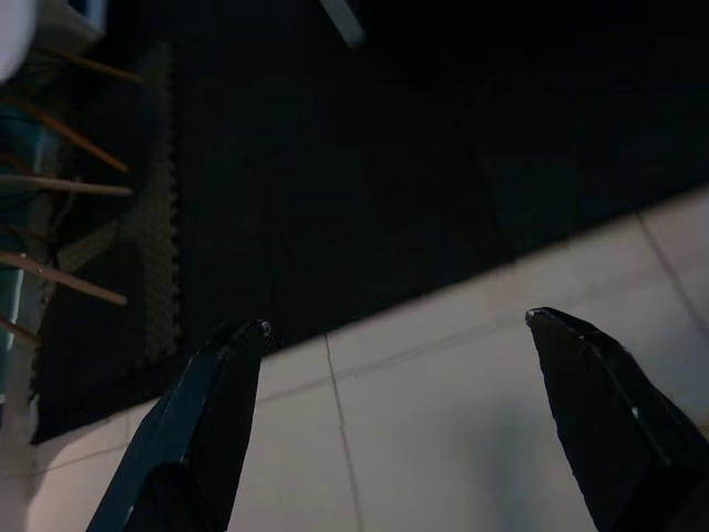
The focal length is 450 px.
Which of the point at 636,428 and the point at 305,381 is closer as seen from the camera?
the point at 636,428

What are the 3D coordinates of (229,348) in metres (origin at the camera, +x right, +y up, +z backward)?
(-0.024, -0.016, -0.086)

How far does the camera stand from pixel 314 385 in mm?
889

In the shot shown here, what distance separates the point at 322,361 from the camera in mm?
901

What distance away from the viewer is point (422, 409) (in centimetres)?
80.6

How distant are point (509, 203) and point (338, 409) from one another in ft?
1.68

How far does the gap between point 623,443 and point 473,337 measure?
77.3cm

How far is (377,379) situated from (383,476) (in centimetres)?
16.6

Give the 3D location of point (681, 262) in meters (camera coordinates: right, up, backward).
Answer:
(0.550, 0.007, -0.764)

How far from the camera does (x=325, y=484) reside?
0.81 metres

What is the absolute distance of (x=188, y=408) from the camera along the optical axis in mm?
71

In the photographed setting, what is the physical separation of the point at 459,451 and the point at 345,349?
0.28m

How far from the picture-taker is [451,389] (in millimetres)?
802

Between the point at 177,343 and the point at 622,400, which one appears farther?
the point at 177,343

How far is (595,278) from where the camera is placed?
2.593ft

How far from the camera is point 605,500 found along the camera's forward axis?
7.8 cm

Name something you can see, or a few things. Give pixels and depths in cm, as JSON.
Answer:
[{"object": "tiled floor", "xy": [443, 422], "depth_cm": 78.6}]
